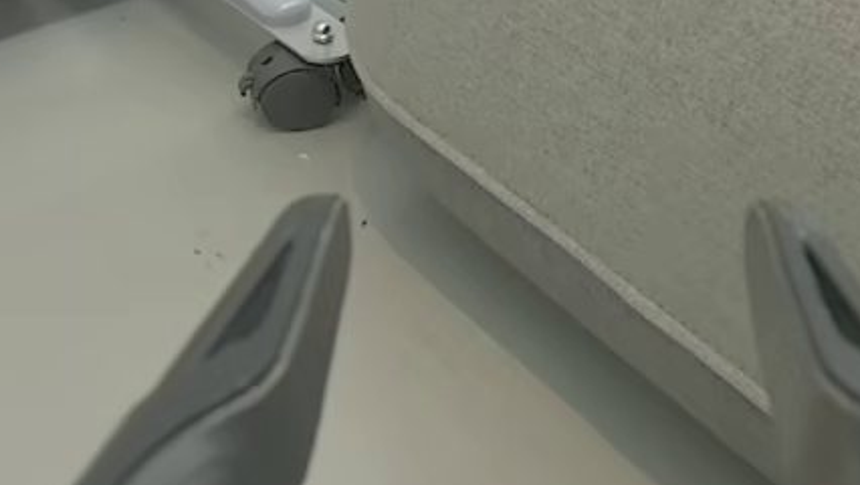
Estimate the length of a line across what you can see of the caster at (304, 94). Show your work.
Physical span ≈ 6.5 cm
Edge pixels: (259, 49), (332, 121)
Span in pixels = √((332 − 259)² + (121 − 49)²) = 103 px
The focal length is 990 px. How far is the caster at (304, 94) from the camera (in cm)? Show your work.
Distance = focal length × physical span ÷ span in pixels = 990 × 6.5 ÷ 103 = 62.5 cm
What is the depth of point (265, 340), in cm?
8.1
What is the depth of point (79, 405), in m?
0.477
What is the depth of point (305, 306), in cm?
8.6
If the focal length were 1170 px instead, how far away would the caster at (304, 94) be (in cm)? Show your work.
Distance = focal length × physical span ÷ span in pixels = 1170 × 6.5 ÷ 103 = 73.8 cm
